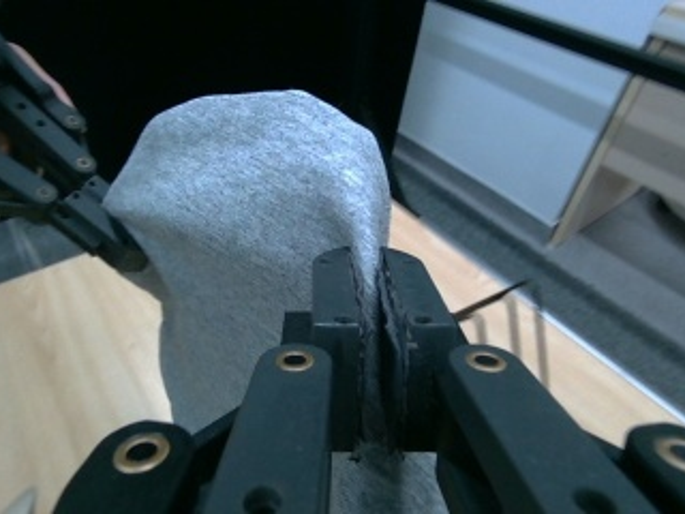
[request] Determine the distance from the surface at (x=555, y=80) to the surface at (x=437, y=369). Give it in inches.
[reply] 59.0 inches
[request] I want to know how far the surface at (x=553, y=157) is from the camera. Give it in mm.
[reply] 1445 millimeters
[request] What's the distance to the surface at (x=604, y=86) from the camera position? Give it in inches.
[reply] 49.3 inches
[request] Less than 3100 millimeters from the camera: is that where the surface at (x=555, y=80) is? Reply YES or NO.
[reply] YES
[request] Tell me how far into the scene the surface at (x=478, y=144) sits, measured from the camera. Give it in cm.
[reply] 165.1 centimeters
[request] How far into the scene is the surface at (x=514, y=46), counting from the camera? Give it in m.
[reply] 1.399 meters
